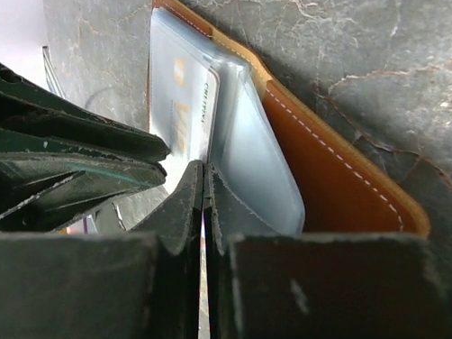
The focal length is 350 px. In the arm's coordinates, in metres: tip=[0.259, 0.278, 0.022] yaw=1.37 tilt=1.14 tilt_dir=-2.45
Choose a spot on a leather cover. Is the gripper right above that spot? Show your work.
Leather cover: pixel (349, 196)
Going straight down, the gripper lands at: (229, 162)
Error right in the image ≈ 0.065 m
Error up in the image ≈ 0.014 m (measured in the arm's xy plane; from this camera angle, the point appears below the landing spot)
Image right, in the arm's axes = (cos(yaw), sin(yaw)) = (cos(1.37), sin(1.37)) = (0.199, 0.980)
Image up, in the arm's axes = (-sin(yaw), cos(yaw)) = (-0.980, 0.199)
Move = error right · image right + error up · image up = 0.065 · (0.199, 0.980) + 0.014 · (-0.980, 0.199) = (-0.001, 0.066) m
Goal = tip + move = (0.259, 0.278) + (-0.001, 0.066) = (0.258, 0.344) m
Length of the move = √((-0.001)² + 0.066²) = 0.066 m
Lined up (within 0.02 m)? 0.066 ≥ 0.02, so no
